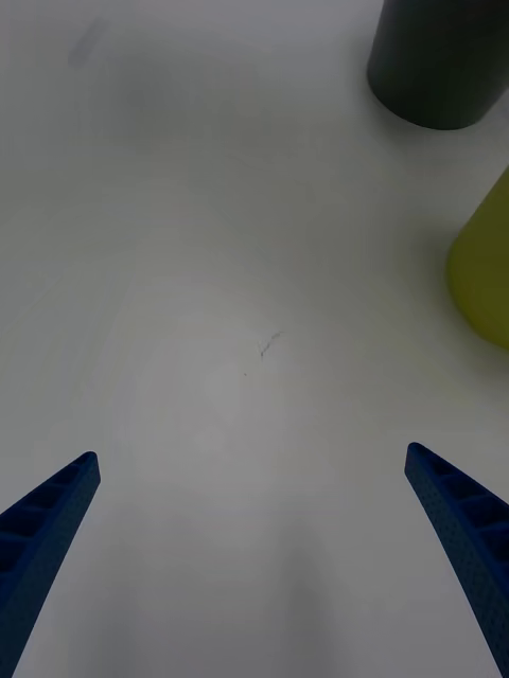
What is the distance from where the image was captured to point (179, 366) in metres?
0.339

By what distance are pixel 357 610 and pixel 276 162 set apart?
16.01 inches

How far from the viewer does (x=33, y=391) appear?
0.317m

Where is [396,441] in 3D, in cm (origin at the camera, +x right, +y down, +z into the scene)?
(12.0, 8.1, 34.1)

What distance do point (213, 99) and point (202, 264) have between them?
21.3 cm

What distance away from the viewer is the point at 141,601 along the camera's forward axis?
0.901 ft

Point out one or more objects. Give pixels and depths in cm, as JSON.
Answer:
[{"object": "green bin", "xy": [487, 275], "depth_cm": 34.4}, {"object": "gray bin", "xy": [439, 64], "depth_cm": 41.3}]

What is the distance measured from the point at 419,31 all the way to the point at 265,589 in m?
0.509

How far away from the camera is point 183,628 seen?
272mm

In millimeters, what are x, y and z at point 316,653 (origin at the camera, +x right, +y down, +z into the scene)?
(44, 209, 276)

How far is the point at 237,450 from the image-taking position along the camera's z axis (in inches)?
12.58

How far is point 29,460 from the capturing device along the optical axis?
29.8 centimetres

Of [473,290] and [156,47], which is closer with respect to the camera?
[473,290]

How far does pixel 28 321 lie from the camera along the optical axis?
1.114ft

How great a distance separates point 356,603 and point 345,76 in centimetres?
54.6

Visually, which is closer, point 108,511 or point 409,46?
point 108,511

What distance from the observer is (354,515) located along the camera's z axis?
12.34 inches

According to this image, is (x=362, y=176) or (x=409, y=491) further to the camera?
(x=362, y=176)
